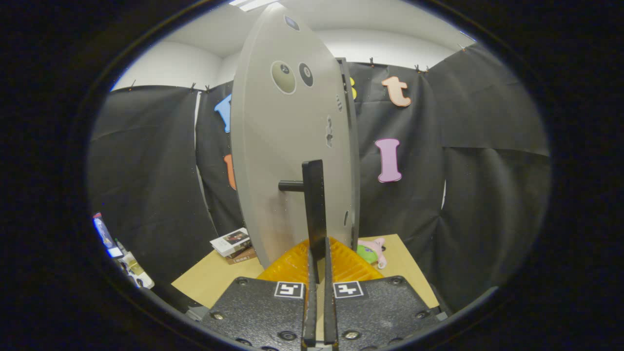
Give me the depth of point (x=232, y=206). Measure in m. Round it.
Maybe 1.00 m.

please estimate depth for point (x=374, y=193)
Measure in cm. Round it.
Its depth is about 93 cm.

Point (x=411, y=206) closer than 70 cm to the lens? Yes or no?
no

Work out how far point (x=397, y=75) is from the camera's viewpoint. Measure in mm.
Estimated at 751 mm.

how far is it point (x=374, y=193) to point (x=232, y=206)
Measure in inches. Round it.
Roughly 38 in in a straight line.

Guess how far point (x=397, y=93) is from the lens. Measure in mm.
That's 785 mm.

